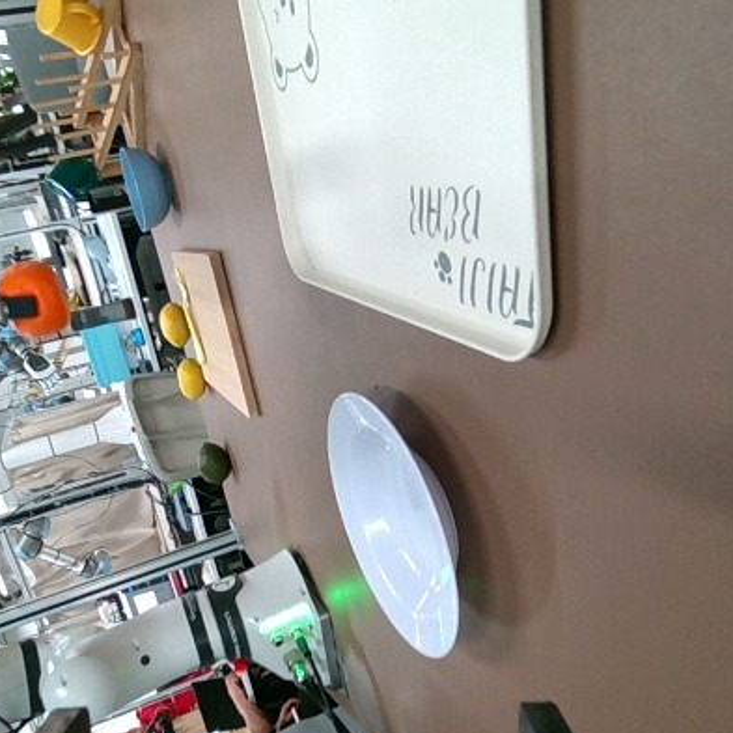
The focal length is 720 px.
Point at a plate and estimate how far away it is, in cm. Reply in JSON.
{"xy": [394, 525], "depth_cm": 62.8}
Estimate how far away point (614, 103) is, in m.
0.278
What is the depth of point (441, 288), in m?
0.444
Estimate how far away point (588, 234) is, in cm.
31.3
